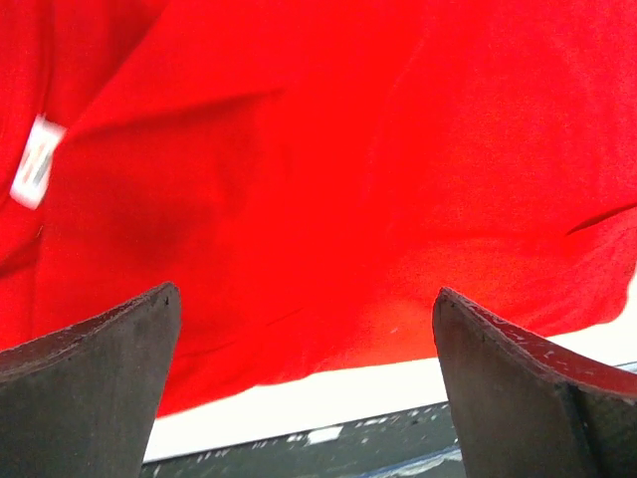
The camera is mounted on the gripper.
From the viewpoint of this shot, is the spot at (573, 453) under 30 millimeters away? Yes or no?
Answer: No
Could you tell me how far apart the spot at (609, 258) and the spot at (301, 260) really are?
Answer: 37 centimeters
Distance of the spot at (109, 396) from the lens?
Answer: 10 centimeters
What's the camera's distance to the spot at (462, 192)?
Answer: 28 centimeters
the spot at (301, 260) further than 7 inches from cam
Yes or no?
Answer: Yes
